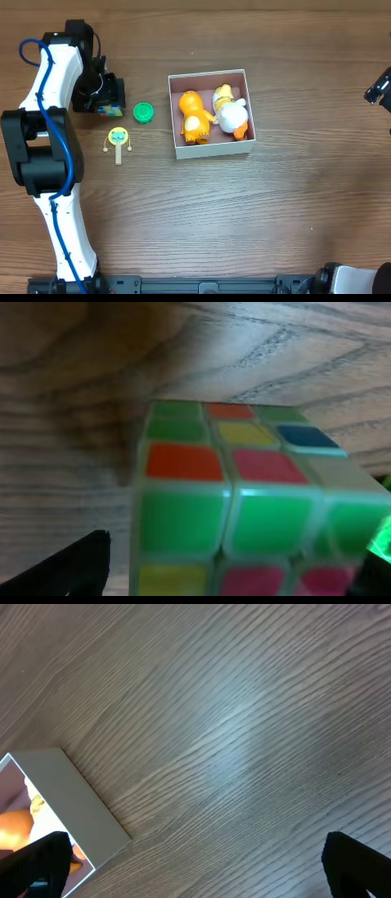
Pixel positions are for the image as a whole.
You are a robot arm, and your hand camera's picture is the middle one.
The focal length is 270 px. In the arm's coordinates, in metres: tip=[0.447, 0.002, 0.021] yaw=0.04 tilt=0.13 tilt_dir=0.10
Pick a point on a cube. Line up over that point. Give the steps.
Cube: at (244, 506)
Where the gripper would land: (210, 495)
Gap right in the picture ≈ 0.002 m
Gap up in the picture ≈ 0.038 m (measured parallel to the ground, though from here the point appears below the landing spot)
Picture right, in the arm's axes = (cos(yaw), sin(yaw)) = (cos(0.04), sin(0.04)) = (0.999, 0.040)
Picture up, in the arm's axes = (-sin(yaw), cos(yaw)) = (-0.040, 0.999)
Move = gap right × picture right + gap up × picture up = 0.002 × (0.999, 0.040) + 0.038 × (-0.040, 0.999) = (0.000, 0.038) m
New position = tip + move = (0.447, 0.002) + (0.000, 0.038) = (0.447, 0.040) m
Length of the move = √(0.000² + 0.038²) = 0.038 m
Lined up before moving (within 0.02 m)? 0.038 ≥ 0.02, so no
